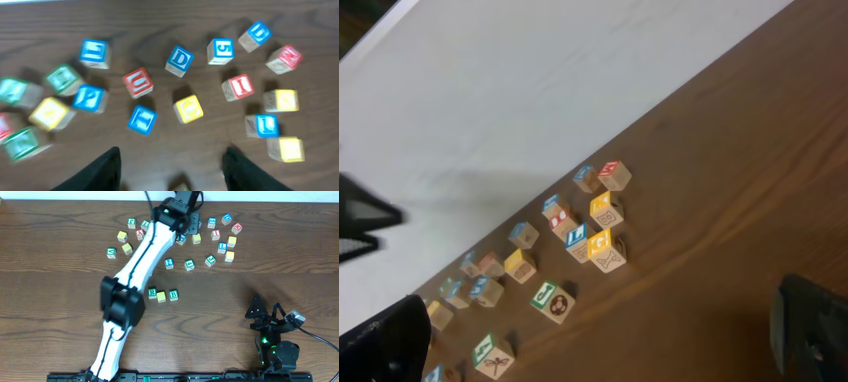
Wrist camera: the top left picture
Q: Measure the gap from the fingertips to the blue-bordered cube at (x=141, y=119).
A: about 13.1 cm
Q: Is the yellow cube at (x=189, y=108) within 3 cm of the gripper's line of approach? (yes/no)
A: no
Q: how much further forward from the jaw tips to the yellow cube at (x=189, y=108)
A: about 13.1 cm
